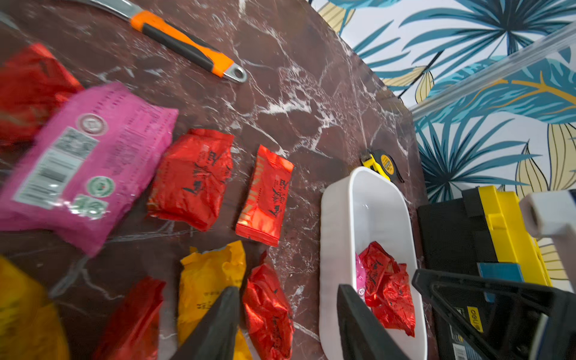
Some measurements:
Q: Of the red tea bag at [267, 306] and the pink sachet at [76, 181], which has the smaller depth?
A: the pink sachet
Q: What's the distance between the red tea bag at [267, 306] and the pink sachet at [76, 181]? (in inches)
A: approximately 6.3in
